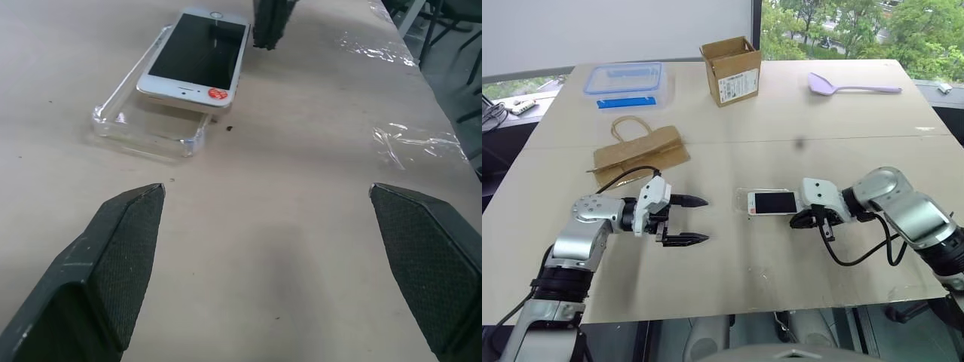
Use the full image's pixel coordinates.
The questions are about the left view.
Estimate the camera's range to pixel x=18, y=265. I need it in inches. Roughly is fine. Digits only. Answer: 4
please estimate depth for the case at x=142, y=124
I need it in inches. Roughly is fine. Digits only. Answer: 7
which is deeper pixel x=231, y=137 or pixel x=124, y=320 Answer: pixel x=231, y=137
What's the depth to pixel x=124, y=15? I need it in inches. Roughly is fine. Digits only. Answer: 9
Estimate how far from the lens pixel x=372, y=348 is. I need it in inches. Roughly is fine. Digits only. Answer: 4
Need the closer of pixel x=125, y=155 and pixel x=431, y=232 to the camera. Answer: pixel x=431, y=232
